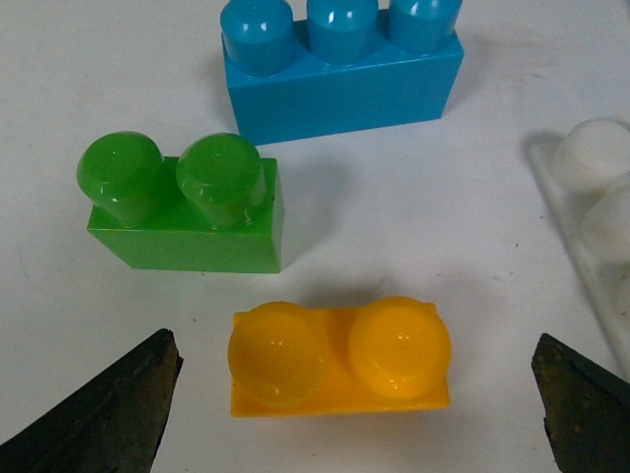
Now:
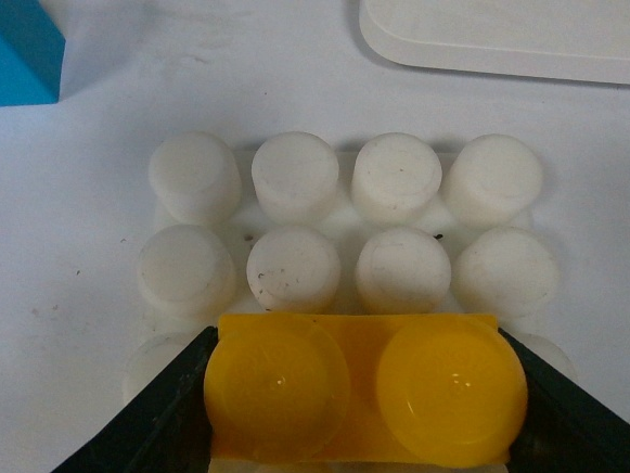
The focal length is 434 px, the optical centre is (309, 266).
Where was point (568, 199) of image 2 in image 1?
out of view
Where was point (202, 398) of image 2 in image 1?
on the gripper
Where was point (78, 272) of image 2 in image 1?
[516, 246]
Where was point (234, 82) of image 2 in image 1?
[572, 92]
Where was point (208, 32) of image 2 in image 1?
[534, 54]
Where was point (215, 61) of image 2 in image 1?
[550, 76]
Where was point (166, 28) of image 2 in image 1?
[500, 55]
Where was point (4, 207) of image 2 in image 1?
[436, 201]
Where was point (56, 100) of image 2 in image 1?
[440, 116]
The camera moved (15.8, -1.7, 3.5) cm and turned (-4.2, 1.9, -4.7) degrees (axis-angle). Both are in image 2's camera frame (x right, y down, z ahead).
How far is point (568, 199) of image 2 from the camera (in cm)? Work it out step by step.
Same point in image 1: out of view, so can't triangulate
Depth by eye ≈ 16.0 cm
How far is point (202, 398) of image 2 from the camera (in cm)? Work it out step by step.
Same point in image 1: it moves with the camera, so can't triangulate
Depth by eye ≈ 7.9 cm
